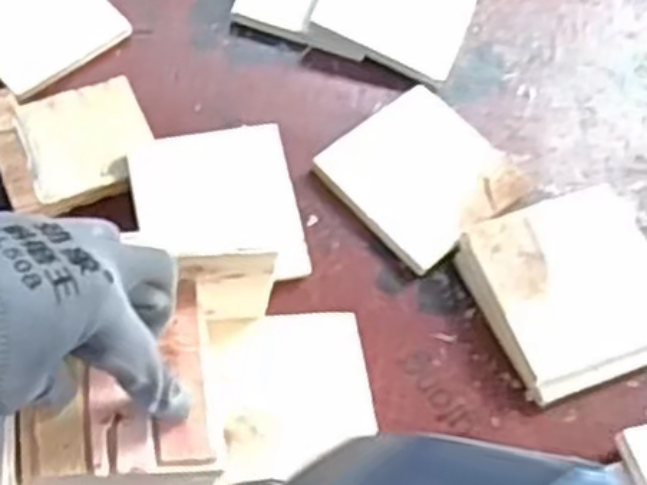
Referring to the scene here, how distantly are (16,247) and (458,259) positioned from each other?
0.924ft

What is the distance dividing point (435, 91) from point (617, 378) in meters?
0.20

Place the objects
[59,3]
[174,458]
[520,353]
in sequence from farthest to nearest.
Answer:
1. [59,3]
2. [520,353]
3. [174,458]

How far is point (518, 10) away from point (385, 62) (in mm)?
100

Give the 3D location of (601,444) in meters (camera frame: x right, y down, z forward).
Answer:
(0.135, 0.101, 0.527)

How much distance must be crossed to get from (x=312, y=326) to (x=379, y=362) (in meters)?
0.04

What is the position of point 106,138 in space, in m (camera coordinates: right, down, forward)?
(-0.126, -0.061, 0.537)

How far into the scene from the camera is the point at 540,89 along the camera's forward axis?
0.63m

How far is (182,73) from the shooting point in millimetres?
594

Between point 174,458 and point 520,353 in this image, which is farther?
point 520,353

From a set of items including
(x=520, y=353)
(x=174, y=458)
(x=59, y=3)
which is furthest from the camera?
(x=59, y=3)

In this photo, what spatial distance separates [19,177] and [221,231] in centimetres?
12.2

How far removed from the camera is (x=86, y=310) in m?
0.34

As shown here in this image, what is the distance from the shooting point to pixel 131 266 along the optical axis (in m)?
0.39

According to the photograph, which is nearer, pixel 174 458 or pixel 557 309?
pixel 174 458

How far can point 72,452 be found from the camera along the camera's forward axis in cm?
40.8

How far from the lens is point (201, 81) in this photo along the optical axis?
0.59m

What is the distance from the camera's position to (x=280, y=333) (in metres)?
0.51

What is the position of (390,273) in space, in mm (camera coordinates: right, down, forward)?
(34, 16, 551)

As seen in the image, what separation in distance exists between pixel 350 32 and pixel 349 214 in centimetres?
12.4

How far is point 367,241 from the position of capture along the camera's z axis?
55.8 centimetres

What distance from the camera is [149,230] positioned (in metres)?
0.52
